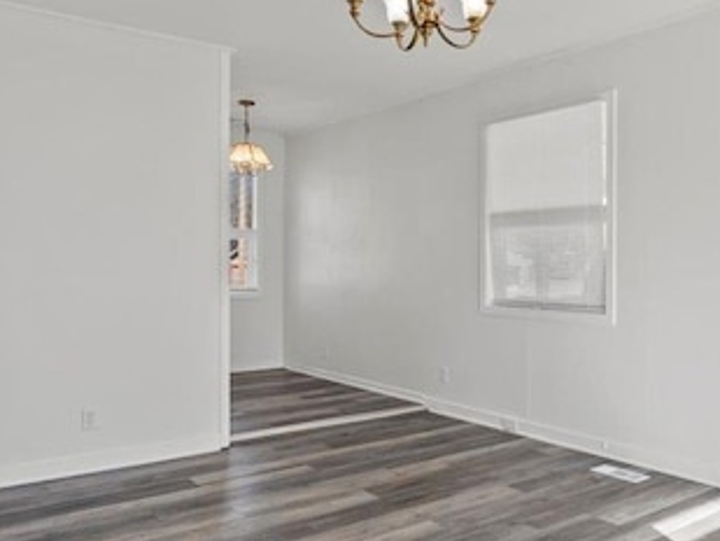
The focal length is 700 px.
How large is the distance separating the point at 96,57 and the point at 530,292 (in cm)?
330

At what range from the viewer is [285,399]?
6.47m

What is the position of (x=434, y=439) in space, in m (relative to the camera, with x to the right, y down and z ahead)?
(0.56, 1.24, 5.08)

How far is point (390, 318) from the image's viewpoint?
21.8 feet

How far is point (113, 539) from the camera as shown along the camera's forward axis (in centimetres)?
335

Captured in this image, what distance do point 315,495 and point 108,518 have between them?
41.5 inches

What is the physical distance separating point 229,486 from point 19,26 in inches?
115

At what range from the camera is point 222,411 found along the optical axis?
194 inches

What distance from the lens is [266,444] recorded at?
502 centimetres

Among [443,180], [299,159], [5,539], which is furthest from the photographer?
[299,159]

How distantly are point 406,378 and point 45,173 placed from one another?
3.46 metres

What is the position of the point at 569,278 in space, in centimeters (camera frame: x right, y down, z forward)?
(149, 6, 484)

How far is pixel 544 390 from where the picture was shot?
500cm

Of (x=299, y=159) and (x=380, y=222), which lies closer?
(x=380, y=222)

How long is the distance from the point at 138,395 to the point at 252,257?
380 cm

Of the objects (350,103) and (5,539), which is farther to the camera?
(350,103)

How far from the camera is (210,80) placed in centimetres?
490

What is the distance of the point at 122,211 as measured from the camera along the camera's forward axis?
4582 mm

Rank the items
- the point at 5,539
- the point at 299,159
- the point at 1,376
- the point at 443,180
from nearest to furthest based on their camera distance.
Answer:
the point at 5,539 < the point at 1,376 < the point at 443,180 < the point at 299,159

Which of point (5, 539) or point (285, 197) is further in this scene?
point (285, 197)

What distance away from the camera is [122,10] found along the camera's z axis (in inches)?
167

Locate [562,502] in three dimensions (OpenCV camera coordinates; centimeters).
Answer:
(110, 125, 367)

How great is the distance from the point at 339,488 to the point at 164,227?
2.04m
